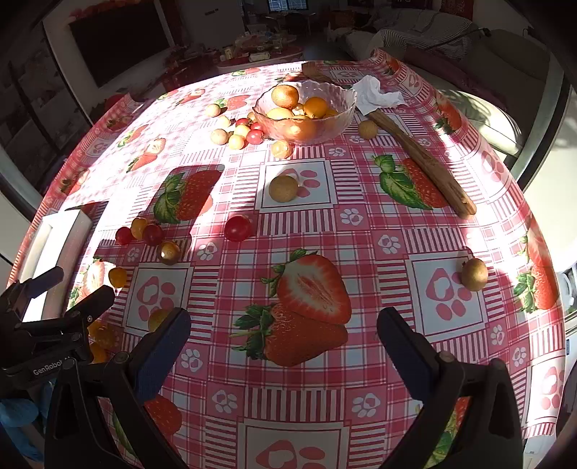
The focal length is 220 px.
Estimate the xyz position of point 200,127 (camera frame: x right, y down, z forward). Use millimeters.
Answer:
(-140, -197, 315)

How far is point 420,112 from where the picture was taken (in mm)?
258

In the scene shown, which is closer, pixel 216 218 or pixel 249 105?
pixel 216 218

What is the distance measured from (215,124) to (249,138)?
0.375ft

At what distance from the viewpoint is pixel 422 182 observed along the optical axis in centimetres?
19.5

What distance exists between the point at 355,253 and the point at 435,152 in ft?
0.62

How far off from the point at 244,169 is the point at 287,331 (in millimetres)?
177

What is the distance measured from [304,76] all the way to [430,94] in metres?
0.28

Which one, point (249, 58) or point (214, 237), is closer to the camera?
point (214, 237)

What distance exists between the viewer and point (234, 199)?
214mm

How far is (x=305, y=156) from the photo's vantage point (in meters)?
0.23

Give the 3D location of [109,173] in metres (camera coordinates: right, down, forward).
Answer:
(-0.337, -0.139, 0.312)

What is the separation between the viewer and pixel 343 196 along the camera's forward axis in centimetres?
19.7

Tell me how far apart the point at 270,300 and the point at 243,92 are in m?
0.42

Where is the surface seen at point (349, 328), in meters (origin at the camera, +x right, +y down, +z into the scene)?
(0.045, 0.057, 0.141)

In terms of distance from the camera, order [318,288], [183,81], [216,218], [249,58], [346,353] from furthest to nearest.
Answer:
[183,81] > [249,58] > [216,218] > [318,288] > [346,353]

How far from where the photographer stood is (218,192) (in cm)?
22.4

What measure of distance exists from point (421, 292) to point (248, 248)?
145mm

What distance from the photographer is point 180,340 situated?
92 millimetres

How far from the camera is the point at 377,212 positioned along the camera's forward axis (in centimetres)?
18.4

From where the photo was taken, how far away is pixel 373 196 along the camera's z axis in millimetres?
193

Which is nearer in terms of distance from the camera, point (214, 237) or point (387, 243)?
point (387, 243)

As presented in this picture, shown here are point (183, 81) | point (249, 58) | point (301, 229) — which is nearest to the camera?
point (301, 229)
